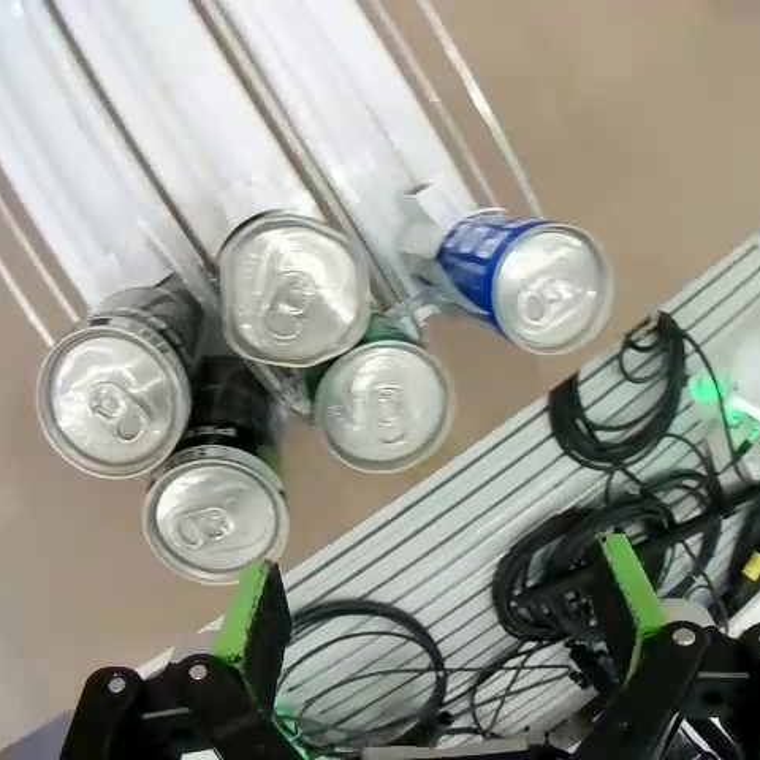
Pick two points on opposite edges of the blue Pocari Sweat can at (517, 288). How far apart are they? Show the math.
Actual span ≈ 4.7 cm
Edge pixels: (492, 325), (563, 226)
Span in the image = √((563 - 492)² + (325 - 226)²) = 122 px
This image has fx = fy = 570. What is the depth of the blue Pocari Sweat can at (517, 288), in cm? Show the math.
Distance from the camera = focal length × actual span / span in the image = 570 × 4.7 / 122 = 22.0 cm
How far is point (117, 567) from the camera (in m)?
0.327
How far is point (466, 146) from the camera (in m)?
0.326
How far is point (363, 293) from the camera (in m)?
0.191
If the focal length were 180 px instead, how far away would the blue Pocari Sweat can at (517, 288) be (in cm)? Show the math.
Distance from the camera = focal length × actual span / span in the image = 180 × 4.7 / 122 = 6.9 cm
